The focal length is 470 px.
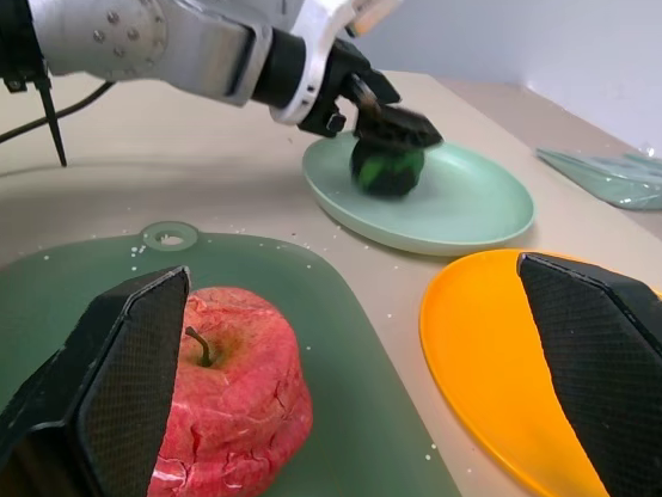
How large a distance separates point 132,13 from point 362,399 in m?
0.227

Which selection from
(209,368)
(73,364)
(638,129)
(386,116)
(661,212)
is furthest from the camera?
(638,129)

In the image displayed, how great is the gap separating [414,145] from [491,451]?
231mm

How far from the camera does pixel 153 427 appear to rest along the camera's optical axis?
0.074 m

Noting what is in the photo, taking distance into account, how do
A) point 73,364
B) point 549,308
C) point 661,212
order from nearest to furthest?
point 73,364, point 549,308, point 661,212

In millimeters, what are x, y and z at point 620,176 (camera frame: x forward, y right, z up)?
(487, 293, 73)

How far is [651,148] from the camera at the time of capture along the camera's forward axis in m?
0.605

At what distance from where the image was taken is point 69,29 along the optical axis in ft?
0.757

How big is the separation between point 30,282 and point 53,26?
0.441 feet

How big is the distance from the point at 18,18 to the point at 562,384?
0.896 ft

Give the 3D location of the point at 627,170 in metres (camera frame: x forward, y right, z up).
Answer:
(0.503, 0.310, 0.082)

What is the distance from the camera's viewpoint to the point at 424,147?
1.231ft

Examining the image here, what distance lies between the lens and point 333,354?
0.813ft

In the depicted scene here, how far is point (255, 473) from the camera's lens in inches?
6.06

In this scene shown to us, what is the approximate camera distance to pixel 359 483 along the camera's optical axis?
19.3 centimetres

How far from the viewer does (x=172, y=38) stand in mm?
257

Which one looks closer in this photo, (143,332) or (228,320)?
(143,332)

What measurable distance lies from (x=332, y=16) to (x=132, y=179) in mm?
192

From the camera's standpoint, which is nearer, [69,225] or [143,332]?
[143,332]

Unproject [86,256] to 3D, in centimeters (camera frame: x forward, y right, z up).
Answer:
(27.4, -14.6, -0.5)

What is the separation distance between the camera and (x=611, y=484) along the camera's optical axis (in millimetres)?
73

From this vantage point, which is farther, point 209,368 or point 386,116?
point 386,116

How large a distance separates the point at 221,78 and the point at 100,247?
0.128 meters
